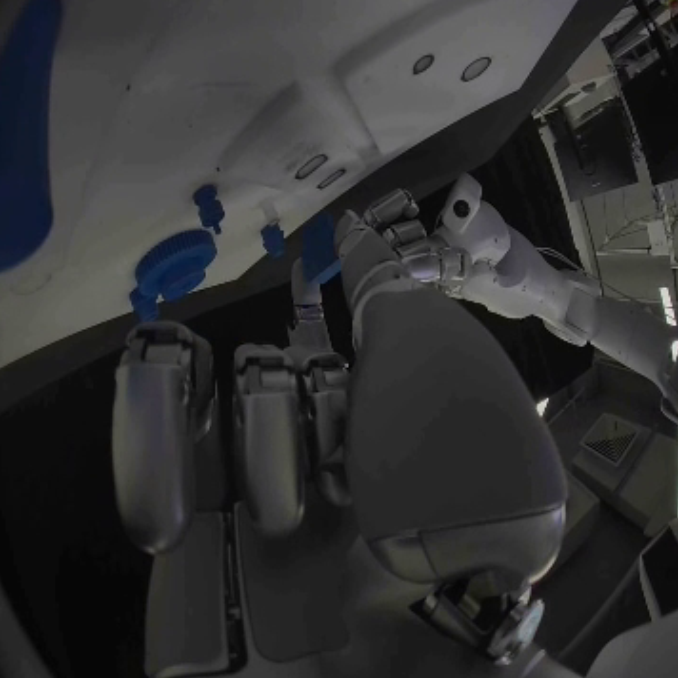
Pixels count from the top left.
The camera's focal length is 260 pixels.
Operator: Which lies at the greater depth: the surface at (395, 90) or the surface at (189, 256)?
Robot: surface at (189, 256)
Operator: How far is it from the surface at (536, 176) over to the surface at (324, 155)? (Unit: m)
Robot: 1.422
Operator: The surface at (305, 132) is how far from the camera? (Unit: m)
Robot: 0.115
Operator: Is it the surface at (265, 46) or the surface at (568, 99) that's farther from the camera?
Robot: surface at (568, 99)
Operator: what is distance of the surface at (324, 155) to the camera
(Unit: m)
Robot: 0.147
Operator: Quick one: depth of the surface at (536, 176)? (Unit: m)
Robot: 0.955
